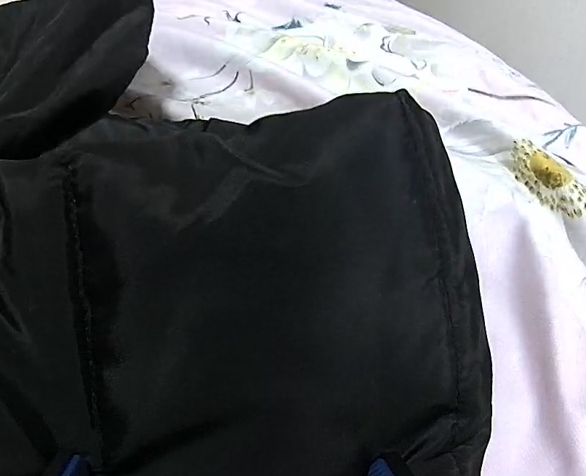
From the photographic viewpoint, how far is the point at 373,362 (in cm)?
10.7

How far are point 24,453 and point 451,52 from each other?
0.413m

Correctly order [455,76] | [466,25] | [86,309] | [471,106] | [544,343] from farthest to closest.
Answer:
[466,25] → [455,76] → [471,106] → [544,343] → [86,309]

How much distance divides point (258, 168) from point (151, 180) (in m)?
0.029

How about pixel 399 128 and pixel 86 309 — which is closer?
pixel 86 309

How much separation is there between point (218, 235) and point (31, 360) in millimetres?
56

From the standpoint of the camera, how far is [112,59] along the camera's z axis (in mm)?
204

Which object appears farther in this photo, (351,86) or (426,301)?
(351,86)

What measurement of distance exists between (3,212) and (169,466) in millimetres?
81

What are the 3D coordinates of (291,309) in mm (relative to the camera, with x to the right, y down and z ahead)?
(0, 17, 108)

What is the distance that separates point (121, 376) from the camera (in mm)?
98

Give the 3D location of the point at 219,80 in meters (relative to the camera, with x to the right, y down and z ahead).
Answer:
(-0.047, -0.113, 0.302)

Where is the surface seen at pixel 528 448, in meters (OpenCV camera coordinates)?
(0.092, 0.071, 0.139)

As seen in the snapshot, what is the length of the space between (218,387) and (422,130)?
9.6 cm

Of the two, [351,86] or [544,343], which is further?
[351,86]

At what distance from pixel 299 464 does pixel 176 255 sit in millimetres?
60

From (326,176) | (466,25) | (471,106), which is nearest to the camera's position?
(326,176)

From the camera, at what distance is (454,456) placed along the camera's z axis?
0.105 metres

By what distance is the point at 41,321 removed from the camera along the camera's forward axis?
9.7cm

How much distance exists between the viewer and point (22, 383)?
3.56 inches

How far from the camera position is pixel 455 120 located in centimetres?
25.7

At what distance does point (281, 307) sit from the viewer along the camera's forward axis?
0.353 feet

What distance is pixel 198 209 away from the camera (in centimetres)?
11.3
